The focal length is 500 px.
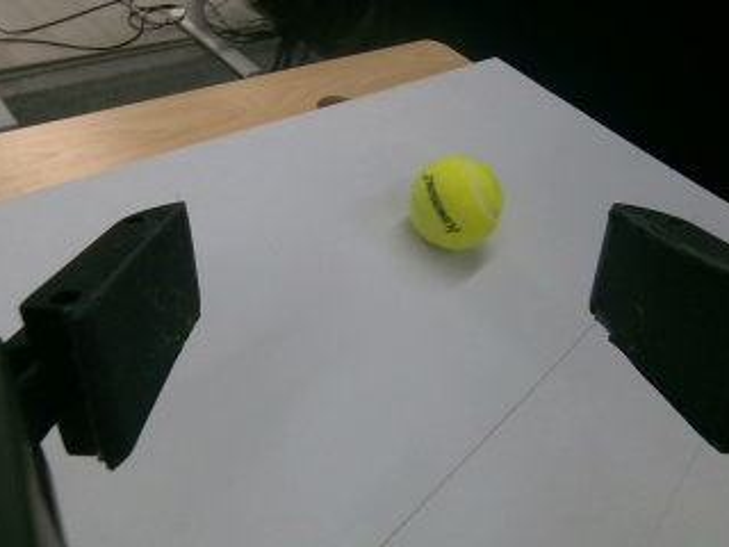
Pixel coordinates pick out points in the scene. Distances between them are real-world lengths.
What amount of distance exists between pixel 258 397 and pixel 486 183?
200 millimetres

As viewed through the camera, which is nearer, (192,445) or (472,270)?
(192,445)

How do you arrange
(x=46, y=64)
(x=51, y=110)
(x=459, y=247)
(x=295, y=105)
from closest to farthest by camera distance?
(x=459, y=247)
(x=295, y=105)
(x=51, y=110)
(x=46, y=64)

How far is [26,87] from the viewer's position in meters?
1.492

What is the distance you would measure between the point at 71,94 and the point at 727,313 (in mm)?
1825

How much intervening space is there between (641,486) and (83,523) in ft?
0.933

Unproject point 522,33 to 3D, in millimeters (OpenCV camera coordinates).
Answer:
(382, -581, 1189)

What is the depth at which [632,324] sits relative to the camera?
9.1cm

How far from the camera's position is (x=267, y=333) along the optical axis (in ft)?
0.942

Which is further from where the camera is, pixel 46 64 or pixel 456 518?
pixel 46 64

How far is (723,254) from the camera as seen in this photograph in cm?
7.7

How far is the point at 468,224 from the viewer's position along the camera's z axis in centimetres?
33.1

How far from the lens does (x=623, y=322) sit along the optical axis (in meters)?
0.094

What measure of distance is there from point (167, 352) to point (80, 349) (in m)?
0.023

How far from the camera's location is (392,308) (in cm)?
31.9

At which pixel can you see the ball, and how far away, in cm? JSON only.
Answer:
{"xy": [454, 203], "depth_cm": 32.7}

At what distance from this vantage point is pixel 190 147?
1.277ft

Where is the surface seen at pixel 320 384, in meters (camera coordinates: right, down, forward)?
(-0.024, 0.061, 0.272)
